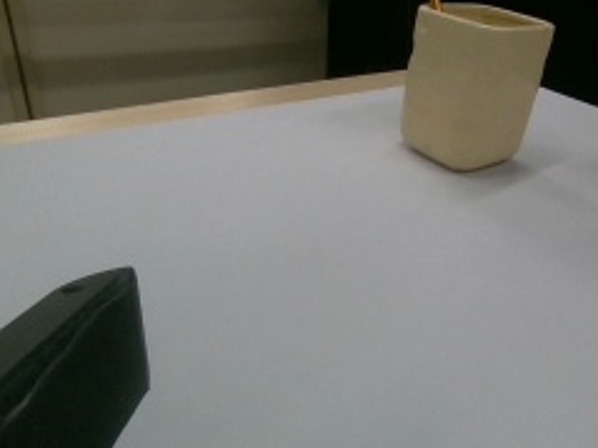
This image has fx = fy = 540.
(1) Identify the direction, left or right, in which the cup must move to be horizontally centred in the picture.
Solution: left
(2) Given a 20 centimeters finger opening, is the cup too wide?
Solution: No.
